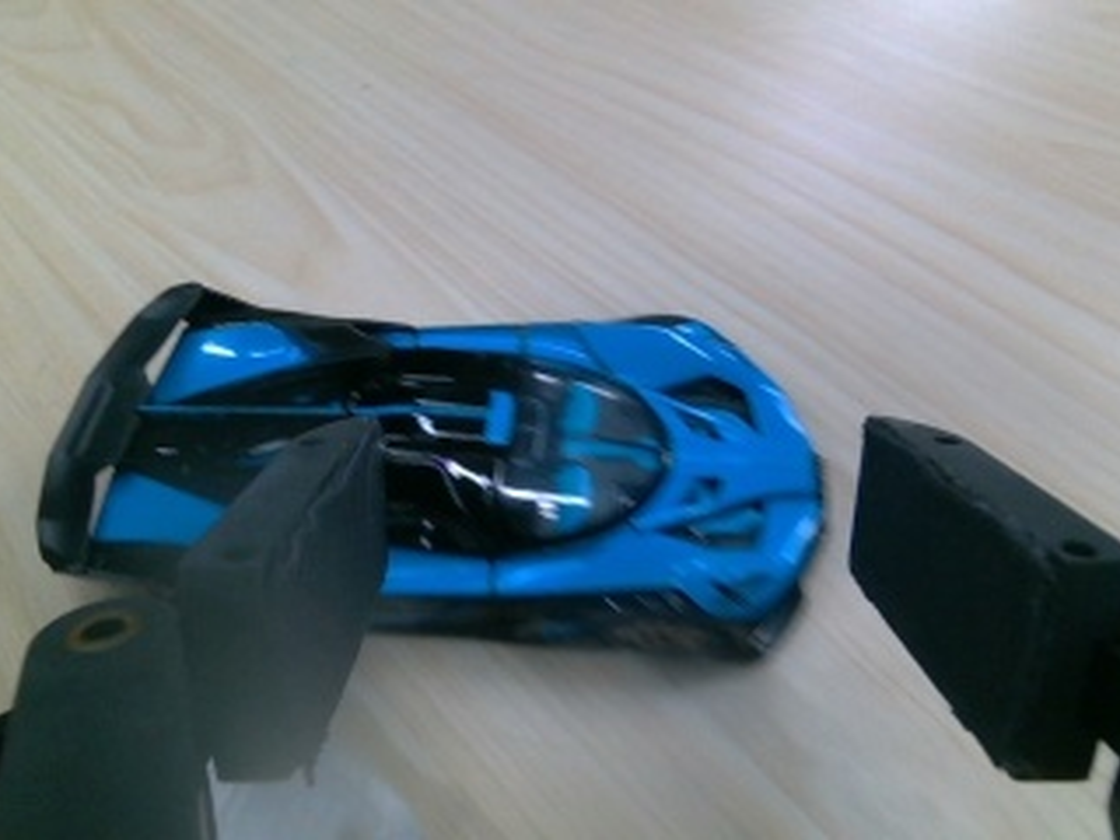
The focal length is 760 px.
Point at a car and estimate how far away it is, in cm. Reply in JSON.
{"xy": [603, 481], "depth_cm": 14.4}
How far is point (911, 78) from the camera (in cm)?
23.9
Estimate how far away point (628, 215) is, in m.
0.22
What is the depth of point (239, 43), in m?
0.29
